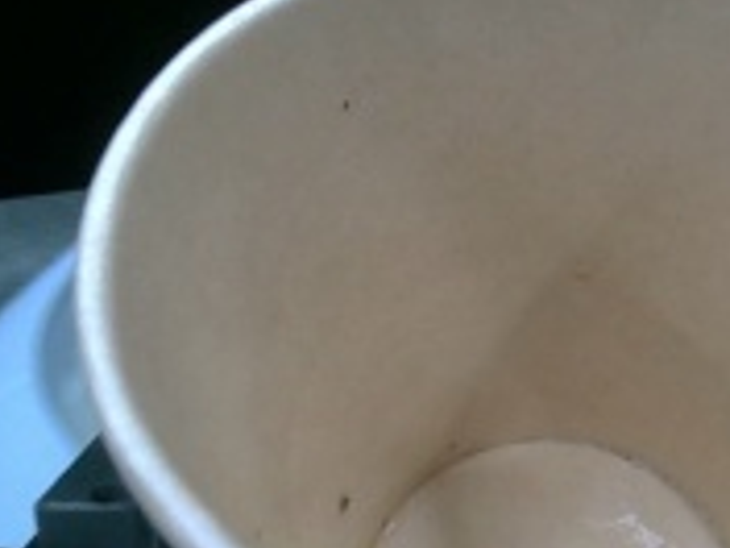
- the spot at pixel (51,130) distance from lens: 1.44 meters.
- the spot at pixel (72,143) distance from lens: 1.47 meters.
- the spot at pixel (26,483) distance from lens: 0.16 meters.
